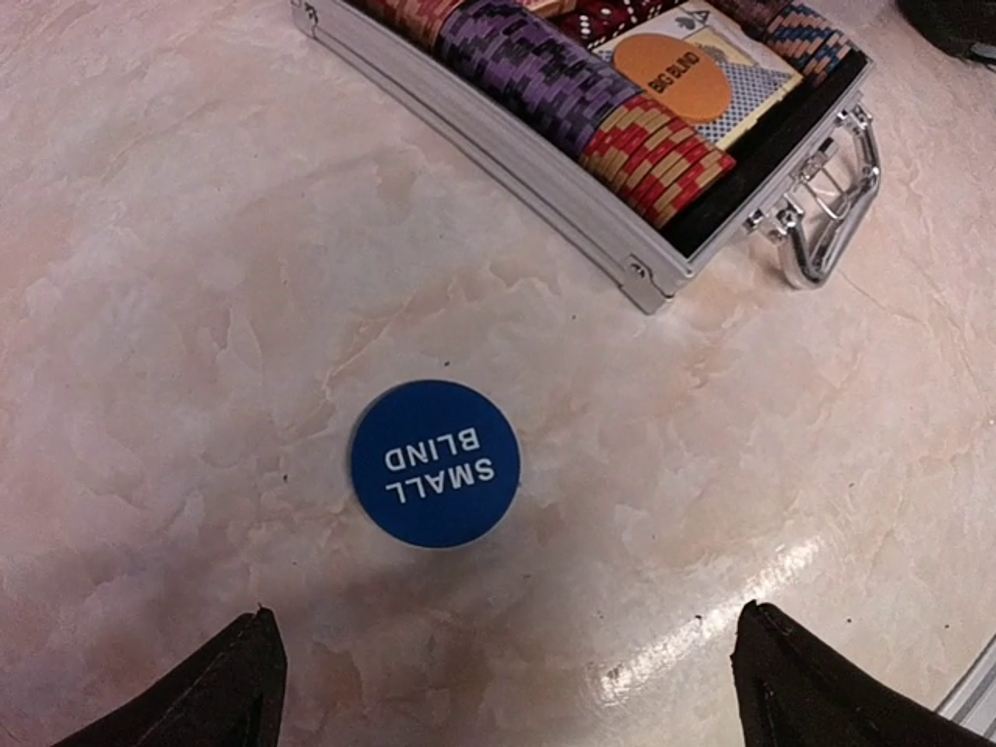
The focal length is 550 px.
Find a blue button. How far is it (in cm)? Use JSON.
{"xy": [433, 458], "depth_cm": 15.6}
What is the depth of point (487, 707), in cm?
13.8
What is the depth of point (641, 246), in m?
0.156
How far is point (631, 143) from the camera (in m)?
0.152
